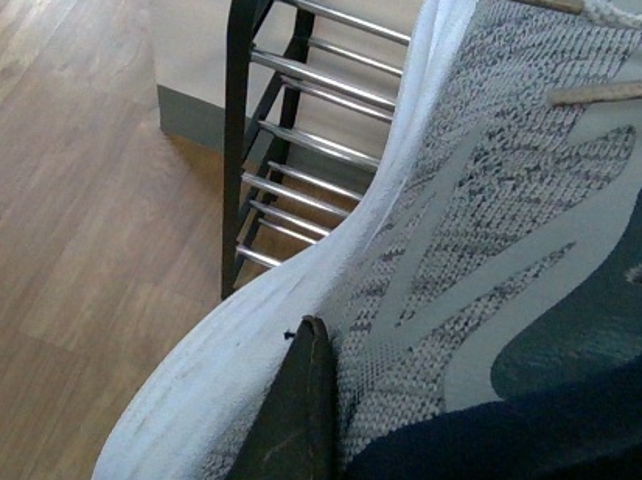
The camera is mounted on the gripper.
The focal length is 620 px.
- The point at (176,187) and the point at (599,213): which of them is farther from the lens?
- The point at (176,187) is further.
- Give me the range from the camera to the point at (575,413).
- 6.5 centimeters from the camera.
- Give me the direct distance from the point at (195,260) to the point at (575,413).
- Just about 80.8 centimeters.
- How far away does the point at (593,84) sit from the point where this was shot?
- Close to 9.5 centimeters.
